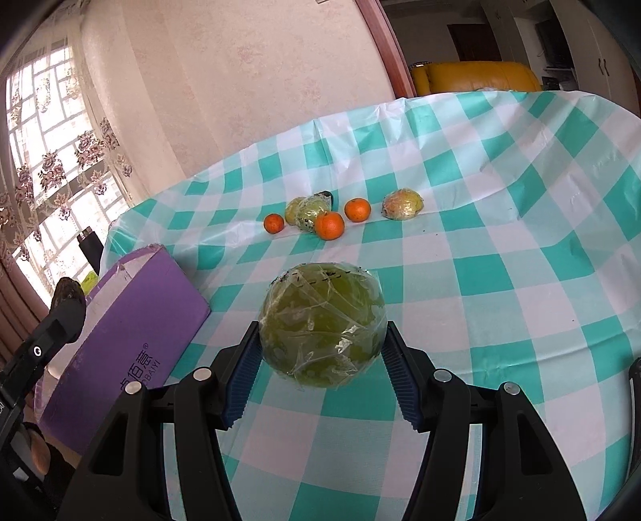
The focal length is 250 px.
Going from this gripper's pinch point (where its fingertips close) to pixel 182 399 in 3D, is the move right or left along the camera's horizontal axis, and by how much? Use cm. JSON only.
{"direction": "left", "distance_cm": 4.5}

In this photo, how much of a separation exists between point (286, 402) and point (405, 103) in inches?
19.62

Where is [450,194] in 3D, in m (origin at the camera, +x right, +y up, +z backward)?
(0.198, 0.110, -0.333)

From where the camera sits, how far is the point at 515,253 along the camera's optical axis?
0.696 ft

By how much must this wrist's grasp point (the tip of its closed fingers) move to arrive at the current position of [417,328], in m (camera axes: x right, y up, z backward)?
(0.081, -0.018, -0.069)

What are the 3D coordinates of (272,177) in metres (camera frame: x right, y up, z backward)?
(-0.110, 0.194, -0.510)

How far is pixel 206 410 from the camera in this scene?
0.06 meters

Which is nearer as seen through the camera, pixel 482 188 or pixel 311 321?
pixel 311 321

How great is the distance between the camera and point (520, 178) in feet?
0.79

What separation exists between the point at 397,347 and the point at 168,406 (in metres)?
0.09

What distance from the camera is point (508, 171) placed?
25.8 centimetres

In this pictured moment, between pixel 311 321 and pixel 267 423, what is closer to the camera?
pixel 311 321

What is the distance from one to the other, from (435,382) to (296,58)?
950mm

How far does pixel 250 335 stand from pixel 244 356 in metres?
0.01

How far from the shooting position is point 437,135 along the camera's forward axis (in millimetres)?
364

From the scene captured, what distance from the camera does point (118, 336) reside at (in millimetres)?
193

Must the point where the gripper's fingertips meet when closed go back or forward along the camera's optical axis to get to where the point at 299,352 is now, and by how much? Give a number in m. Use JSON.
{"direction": "back", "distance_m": 0.042}

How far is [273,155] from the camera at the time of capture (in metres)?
0.49

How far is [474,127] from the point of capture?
0.31 meters

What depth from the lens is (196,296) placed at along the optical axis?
1.011 ft

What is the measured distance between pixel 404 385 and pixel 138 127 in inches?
48.26

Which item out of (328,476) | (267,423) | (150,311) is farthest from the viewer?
(150,311)

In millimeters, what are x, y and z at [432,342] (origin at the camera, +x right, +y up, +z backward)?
(90, -62, -182)

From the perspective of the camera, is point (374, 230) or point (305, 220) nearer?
point (374, 230)

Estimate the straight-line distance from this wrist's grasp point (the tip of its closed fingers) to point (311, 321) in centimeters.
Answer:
4.4

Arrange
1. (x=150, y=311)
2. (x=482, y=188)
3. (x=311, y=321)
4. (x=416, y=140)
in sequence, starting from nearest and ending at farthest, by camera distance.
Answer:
(x=311, y=321)
(x=150, y=311)
(x=482, y=188)
(x=416, y=140)

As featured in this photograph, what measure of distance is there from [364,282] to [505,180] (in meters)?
0.32
